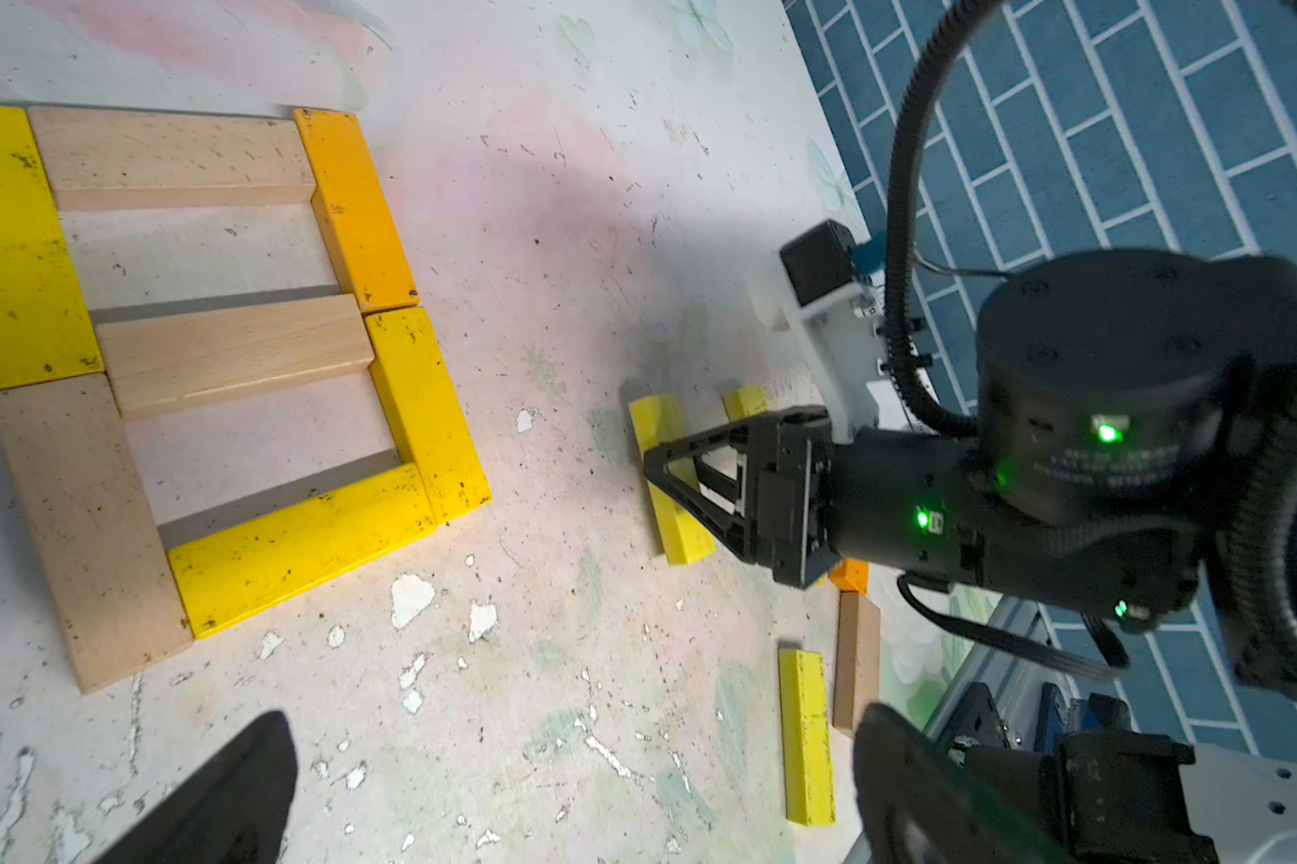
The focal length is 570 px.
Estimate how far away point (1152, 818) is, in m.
0.34
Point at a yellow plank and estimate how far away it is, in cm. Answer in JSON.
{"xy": [13, 276], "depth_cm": 18.0}
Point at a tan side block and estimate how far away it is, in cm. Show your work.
Location: (80, 498)
Endpoints: (44, 383), (139, 670)
Size in pixels = sqrt((139 - 44)**2 + (670 - 383)**2) = 302 px
Real size ~ 8.8 cm
Depth = focal length * real size / size in pixels = 570 * 8.8 / 302 = 16.6 cm
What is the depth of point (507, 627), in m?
0.26
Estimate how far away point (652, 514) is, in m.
0.33
